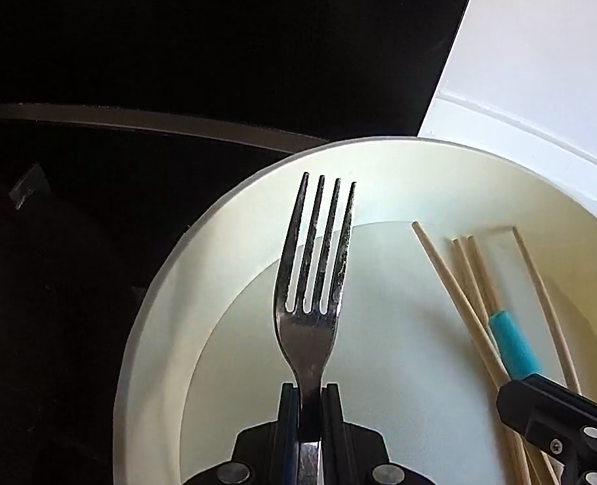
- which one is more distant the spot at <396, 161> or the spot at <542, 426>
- the spot at <396, 161>
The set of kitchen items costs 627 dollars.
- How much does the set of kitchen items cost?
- The set of kitchen items costs 627 dollars.
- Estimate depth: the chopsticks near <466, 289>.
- 8.4 inches
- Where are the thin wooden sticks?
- The thin wooden sticks are in the round, pale container.
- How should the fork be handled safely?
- Hold it away from the prongs
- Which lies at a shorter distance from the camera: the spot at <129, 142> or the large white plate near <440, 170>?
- the large white plate near <440, 170>
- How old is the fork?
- I can't tell the fork's age from the photo.
